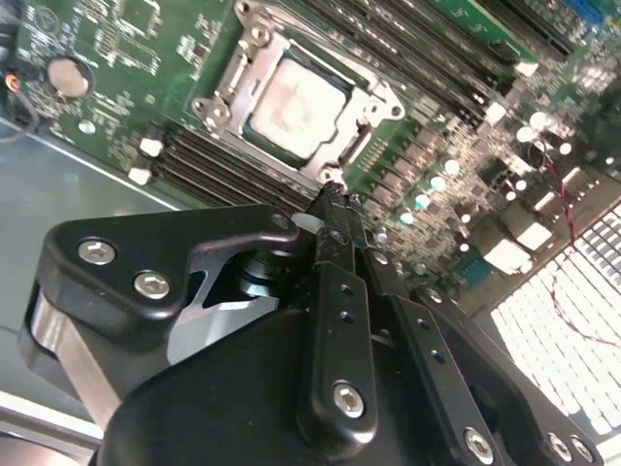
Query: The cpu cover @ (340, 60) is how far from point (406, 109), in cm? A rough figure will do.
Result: 4cm
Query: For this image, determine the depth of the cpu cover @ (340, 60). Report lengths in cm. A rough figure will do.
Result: 20cm
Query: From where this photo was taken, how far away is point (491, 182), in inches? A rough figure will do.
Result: 9in
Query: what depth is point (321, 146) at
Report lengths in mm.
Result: 216mm
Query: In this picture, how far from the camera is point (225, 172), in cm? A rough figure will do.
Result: 23cm
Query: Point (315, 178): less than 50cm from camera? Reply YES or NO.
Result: YES
